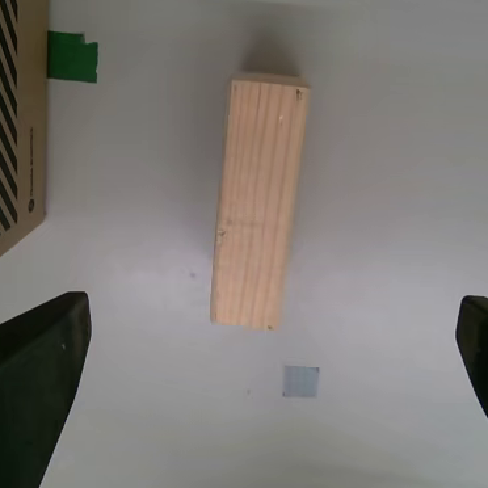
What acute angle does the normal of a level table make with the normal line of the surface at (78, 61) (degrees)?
3 degrees.
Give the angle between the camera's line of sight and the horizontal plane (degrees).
68 degrees.
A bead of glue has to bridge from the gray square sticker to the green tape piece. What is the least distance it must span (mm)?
220 millimetres.
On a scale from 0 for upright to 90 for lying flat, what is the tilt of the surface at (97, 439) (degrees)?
90 degrees.
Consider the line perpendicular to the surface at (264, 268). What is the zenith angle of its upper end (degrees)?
0 degrees.
